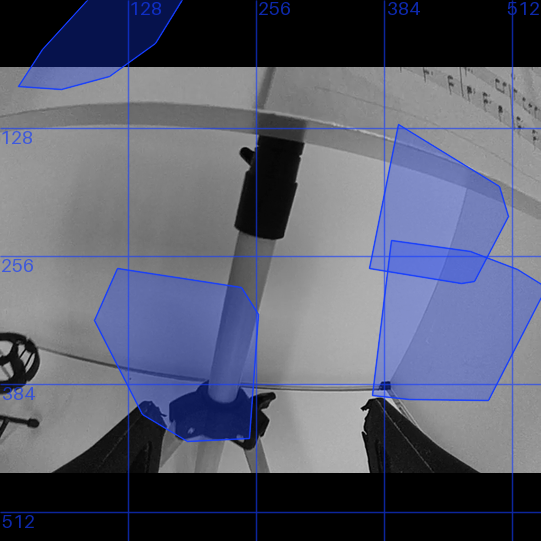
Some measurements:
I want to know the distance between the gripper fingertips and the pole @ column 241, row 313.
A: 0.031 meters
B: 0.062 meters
B: 0.062 meters
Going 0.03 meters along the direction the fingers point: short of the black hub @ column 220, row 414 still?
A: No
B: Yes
B: Yes
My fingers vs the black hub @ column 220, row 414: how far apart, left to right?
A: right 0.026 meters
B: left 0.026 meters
B: left 0.026 meters
